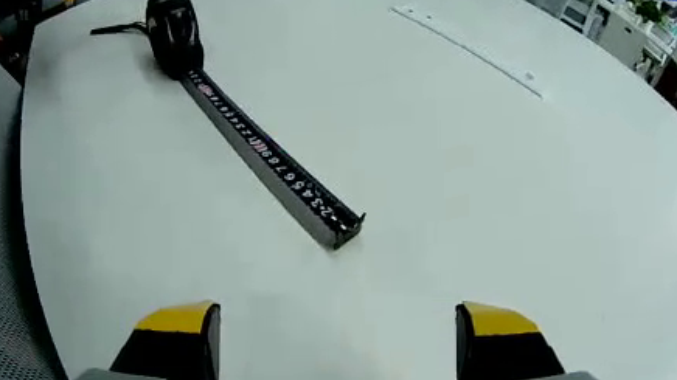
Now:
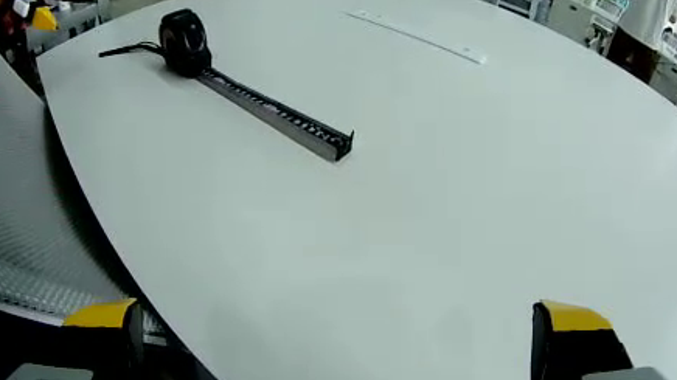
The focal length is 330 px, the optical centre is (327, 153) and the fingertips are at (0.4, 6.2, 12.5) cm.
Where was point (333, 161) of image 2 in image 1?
[330, 248]
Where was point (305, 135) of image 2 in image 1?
[296, 202]
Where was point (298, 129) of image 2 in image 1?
[289, 190]
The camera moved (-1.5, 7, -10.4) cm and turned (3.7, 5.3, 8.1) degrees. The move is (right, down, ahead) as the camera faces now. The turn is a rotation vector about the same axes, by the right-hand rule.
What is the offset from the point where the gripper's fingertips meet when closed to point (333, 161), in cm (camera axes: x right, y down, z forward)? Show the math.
In image 1: (330, 248)
Lens distortion: small
Corrected for the turn = (330, 248) rotated by (-3.7, -5.3, -8.1) degrees = (314, 272)
Shift in y = 272 - 161 = 111 px
Pixels from centre = 272 - 153 = 119 px
Depth = (focal length * move down - pixels from centre * move ahead) / shift = (330 * 7 - 119 * (-10.4)) / 111 = (2310 - (-1237.6)) / 111 = 3547.6 / 111 = 32.0 cm
Right of the camera = (x - centre x) * depth / focal length = (333 - 327) * 32.0 / 330 = 0.6 cm
Down from the camera = (y - centre y) * depth / focal length = (161 - 153) * 32.0 / 330 = 0.8 cm
From the fingertips = (right, down, depth) - fingertips = (0.6, 0.8, 32.0) - (0.4, 6.2, 12.5) = (0.2, -5.4, 19.5) cm
Is that point where the fingertips would close? no
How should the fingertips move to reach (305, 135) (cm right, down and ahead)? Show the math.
In image 1: (296, 202)
Lens distortion: small
Corrected for the turn = (296, 202) rotated by (-3.7, -5.3, -8.1) degrees = (273, 231)
Shift in y = 231 - 135 = 96 px
Pixels from centre = 231 - 153 = 78 px
Depth = (focal length * move down - pixels from centre * move ahead) / shift = (330 * 7 - 78 * (-10.4)) / 96 = (2310 - (-811.2)) / 96 = 3121.2 / 96 = 32.5 cm
Right of the camera = (x - centre x) * depth / focal length = (305 - 327) * 32.5 / 330 = -2.2 cm
Down from the camera = (y - centre y) * depth / focal length = (135 - 153) * 32.5 / 330 = -1.8 cm
From the fingertips = (right, down, depth) - fingertips = (-2.2, -1.8, 32.5) - (0.4, 6.2, 12.5) = (-2.6, -8.0, 20.0) cm
Is that point where the fingertips would close? no
